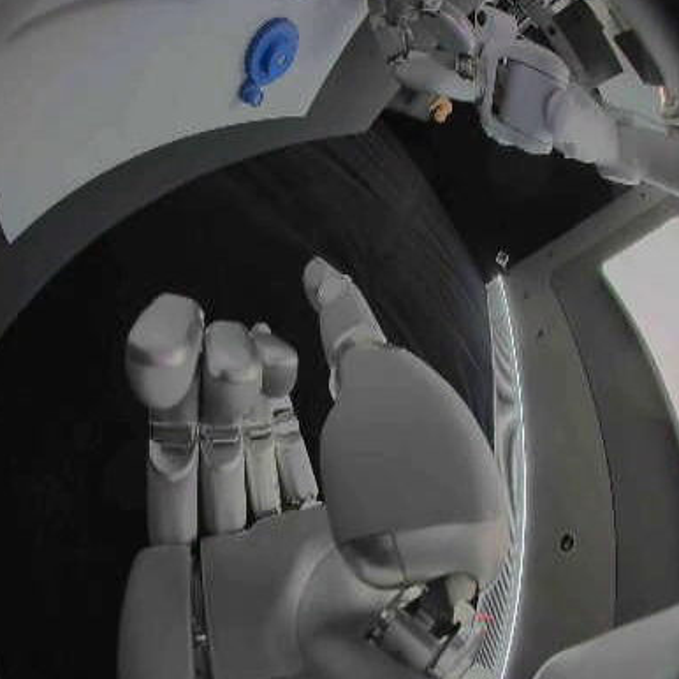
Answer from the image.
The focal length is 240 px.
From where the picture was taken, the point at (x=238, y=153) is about 28 cm away.
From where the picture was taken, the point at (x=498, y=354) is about 219 cm away.
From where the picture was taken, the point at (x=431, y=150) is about 220 cm away.
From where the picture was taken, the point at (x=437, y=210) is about 227 cm away.
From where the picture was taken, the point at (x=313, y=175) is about 108 cm away.
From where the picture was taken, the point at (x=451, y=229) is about 244 cm away.
